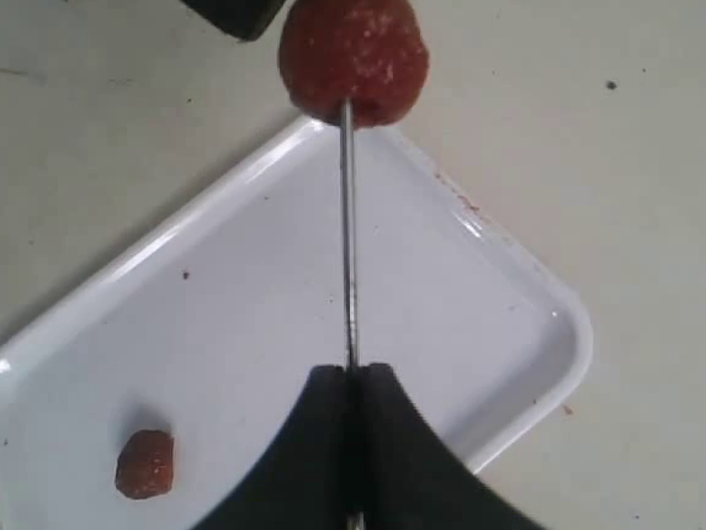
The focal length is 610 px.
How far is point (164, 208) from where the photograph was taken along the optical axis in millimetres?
346

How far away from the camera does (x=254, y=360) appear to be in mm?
293

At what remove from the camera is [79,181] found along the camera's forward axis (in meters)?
0.370

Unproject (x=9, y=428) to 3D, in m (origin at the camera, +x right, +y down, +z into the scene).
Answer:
(-0.174, 0.082, 0.310)

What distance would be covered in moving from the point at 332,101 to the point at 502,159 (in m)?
0.219

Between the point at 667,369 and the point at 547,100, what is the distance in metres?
0.144

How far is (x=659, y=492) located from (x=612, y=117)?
0.561 ft

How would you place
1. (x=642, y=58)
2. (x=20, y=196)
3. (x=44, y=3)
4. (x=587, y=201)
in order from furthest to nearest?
1. (x=44, y=3)
2. (x=20, y=196)
3. (x=642, y=58)
4. (x=587, y=201)

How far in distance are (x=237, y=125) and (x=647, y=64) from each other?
22.4 cm

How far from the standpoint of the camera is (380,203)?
1.019 ft

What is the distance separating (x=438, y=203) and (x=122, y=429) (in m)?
0.188

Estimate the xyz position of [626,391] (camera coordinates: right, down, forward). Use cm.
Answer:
(11.0, 5.1, 25.1)

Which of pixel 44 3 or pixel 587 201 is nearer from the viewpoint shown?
pixel 587 201

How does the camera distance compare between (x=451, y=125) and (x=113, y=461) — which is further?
(x=451, y=125)

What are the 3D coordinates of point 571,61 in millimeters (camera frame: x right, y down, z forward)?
(114, -107, 320)

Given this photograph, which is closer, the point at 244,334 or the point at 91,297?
the point at 244,334

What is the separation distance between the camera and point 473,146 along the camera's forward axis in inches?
12.33

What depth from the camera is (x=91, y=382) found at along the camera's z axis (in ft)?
1.015

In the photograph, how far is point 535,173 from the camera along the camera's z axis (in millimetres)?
299

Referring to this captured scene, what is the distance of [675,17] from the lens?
0.315 metres

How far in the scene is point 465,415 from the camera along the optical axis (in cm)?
26.0

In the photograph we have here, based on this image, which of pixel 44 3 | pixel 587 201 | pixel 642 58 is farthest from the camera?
pixel 44 3
